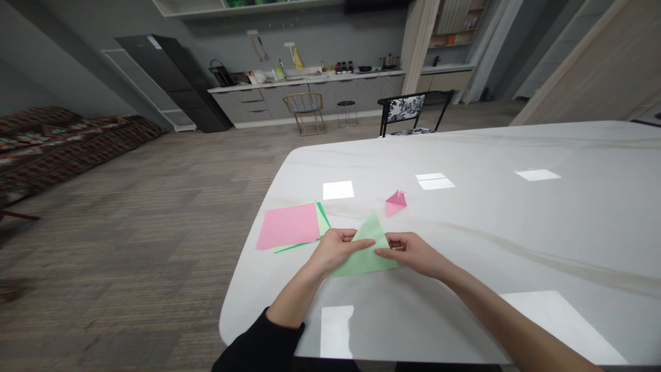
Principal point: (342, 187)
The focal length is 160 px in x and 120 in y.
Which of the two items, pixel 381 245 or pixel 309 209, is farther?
pixel 309 209

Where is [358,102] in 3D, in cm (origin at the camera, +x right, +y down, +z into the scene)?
(28.1, -203.1, 293.7)

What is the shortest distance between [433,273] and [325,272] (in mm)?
164

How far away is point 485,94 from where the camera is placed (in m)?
3.386

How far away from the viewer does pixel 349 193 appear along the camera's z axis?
52.2 cm

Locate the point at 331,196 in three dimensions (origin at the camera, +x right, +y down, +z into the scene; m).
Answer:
(-0.035, 0.035, 0.513)

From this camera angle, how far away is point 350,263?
30.6 centimetres

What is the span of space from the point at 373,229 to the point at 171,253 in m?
1.672

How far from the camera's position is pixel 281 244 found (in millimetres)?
397

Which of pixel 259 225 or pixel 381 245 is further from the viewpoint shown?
pixel 259 225

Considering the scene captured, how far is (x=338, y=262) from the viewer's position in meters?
0.268

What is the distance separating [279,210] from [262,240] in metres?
0.115

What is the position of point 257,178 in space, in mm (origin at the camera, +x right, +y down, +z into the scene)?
(-913, -129, 1744)

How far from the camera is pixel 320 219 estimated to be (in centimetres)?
44.1

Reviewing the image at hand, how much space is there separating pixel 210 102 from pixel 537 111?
4.626 meters

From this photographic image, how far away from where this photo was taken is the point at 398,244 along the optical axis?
32.4cm

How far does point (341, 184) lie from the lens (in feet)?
1.823

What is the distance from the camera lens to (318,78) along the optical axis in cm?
270.9

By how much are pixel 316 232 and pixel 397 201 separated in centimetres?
23.9

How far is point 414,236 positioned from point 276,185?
471mm
